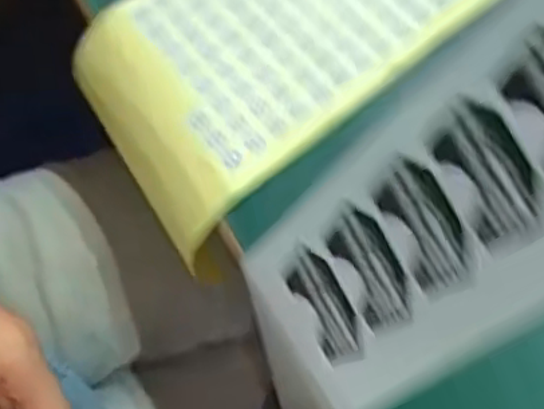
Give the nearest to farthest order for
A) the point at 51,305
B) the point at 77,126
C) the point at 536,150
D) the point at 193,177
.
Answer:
1. the point at 536,150
2. the point at 193,177
3. the point at 51,305
4. the point at 77,126

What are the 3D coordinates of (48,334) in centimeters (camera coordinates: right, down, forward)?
(-12.4, 7.2, 44.3)

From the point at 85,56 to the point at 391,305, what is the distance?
17.1cm

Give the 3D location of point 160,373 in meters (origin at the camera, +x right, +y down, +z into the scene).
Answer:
(-0.065, 0.098, 0.463)

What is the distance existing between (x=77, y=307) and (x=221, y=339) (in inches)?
3.30

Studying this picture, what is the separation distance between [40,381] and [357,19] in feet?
0.728

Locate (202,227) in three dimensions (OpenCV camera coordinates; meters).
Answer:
(-0.028, 0.009, 0.316)

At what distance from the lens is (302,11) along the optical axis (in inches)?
13.13

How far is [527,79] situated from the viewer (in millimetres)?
193

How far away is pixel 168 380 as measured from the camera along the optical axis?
18.37 inches

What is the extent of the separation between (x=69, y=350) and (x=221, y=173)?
0.588ft

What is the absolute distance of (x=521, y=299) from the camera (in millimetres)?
210

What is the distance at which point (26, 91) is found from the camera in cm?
75.1

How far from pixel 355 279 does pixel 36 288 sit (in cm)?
24.8

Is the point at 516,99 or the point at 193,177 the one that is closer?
the point at 516,99

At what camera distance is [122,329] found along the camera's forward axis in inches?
17.01

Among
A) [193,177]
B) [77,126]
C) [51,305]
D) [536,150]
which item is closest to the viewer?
[536,150]

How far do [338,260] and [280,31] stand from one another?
0.120 metres

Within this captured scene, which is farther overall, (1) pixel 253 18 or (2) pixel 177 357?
(2) pixel 177 357

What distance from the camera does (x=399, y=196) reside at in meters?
0.232

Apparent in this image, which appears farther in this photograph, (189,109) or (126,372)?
(126,372)

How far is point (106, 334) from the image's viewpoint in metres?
0.432

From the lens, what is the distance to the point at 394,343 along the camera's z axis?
246mm
